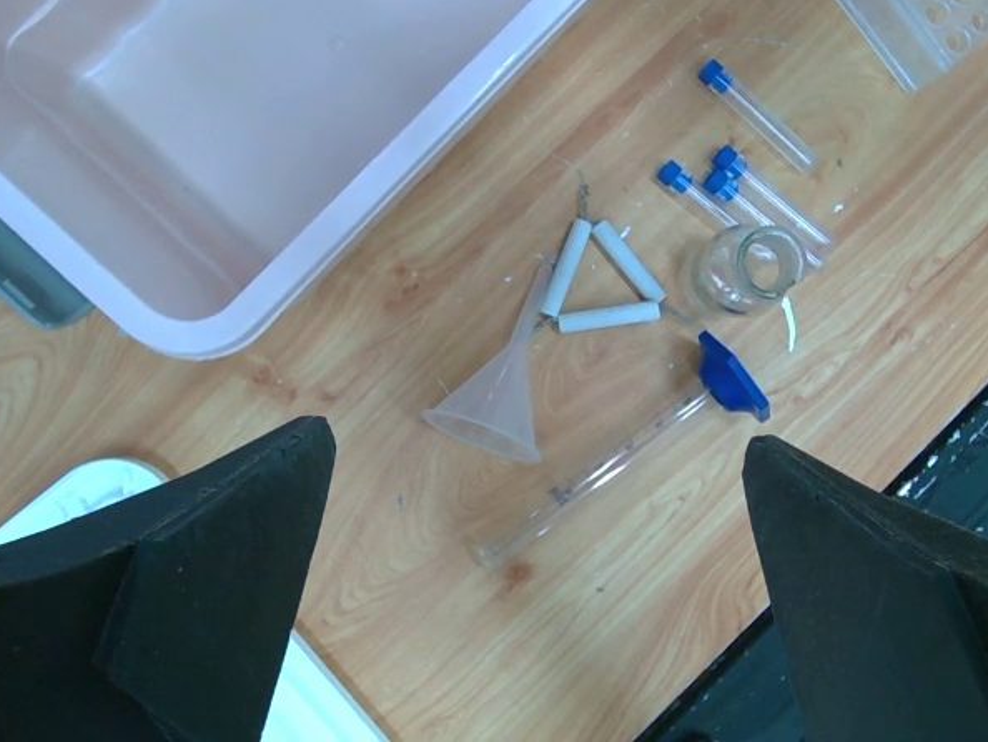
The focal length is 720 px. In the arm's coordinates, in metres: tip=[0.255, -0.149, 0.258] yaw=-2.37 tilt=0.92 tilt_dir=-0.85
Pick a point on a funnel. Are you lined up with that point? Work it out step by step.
Funnel: at (483, 416)
Where the gripper would land, going straight down: (509, 404)
Offset right in the picture ~ -0.013 m
Offset up in the picture ~ -0.007 m
Picture right, in the arm's axes = (cos(yaw), sin(yaw)) = (cos(-2.37), sin(-2.37)) = (-0.717, -0.697)
Picture up, in the arm's axes = (-sin(yaw), cos(yaw)) = (0.697, -0.717)
Move = offset right * picture right + offset up * picture up = -0.013 * (-0.717, -0.697) + (-0.007) * (0.697, -0.717) = (0.004, 0.014) m
New position = tip + move = (0.255, -0.149) + (0.004, 0.014) = (0.259, -0.135) m
Distance to move = sqrt(0.004**2 + 0.014**2) = 0.015 m
Lined up (within 0.02 m)? 0.015 < 0.02, so yes
